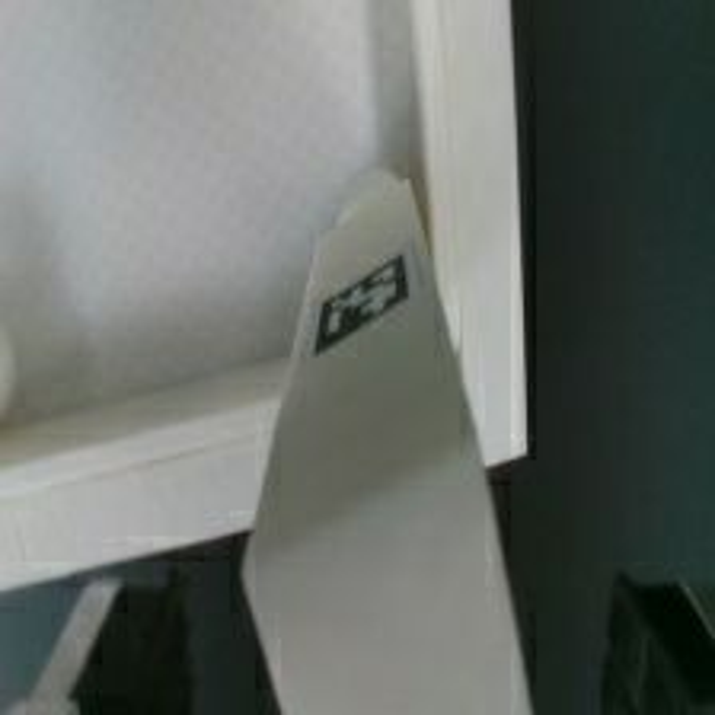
1. which one is more distant the surface at [614, 193] or the surface at [352, 643]
The surface at [614, 193]
2. What's the z-distance of the surface at [477, 422] from the camera (meters)?
Approx. 0.179m
3. Find the depth of the surface at [7, 403]. Answer in meters.
Approx. 0.205m
4. Find the depth of the surface at [483, 199]. Answer in meters.
Approx. 0.164m
5. Which is at a greater distance from the camera, the surface at [694, 75] or the surface at [403, 308]?
The surface at [694, 75]
6. how far is it the surface at [403, 308] to the surface at [694, 75]
Answer in meters.
Approx. 0.146m
